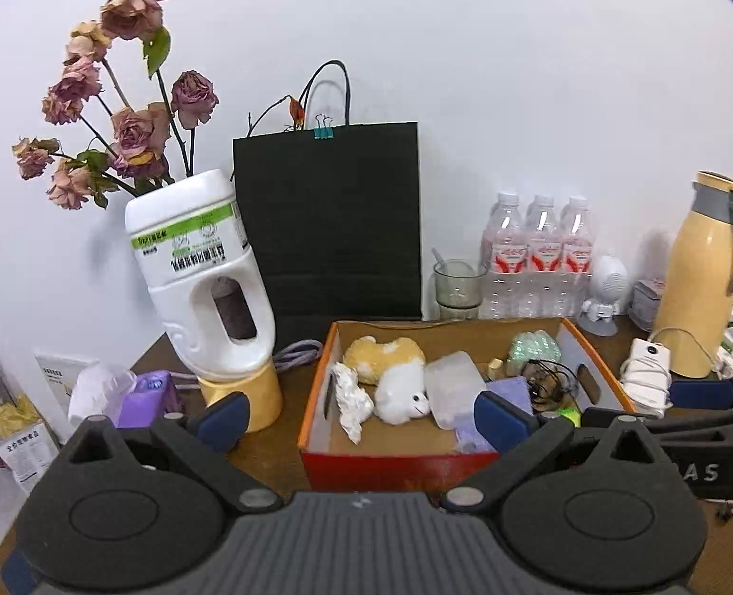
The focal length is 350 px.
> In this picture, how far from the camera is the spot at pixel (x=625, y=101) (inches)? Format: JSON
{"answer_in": 16.3}
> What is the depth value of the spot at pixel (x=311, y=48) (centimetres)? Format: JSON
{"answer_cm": 44.1}
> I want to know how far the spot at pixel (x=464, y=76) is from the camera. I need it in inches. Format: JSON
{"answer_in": 17.6}
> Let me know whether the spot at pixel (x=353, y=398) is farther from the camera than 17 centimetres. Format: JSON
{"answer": true}
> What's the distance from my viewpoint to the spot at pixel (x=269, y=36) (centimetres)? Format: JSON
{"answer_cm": 43.3}
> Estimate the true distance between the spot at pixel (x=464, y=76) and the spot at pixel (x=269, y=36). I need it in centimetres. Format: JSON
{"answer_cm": 31.0}
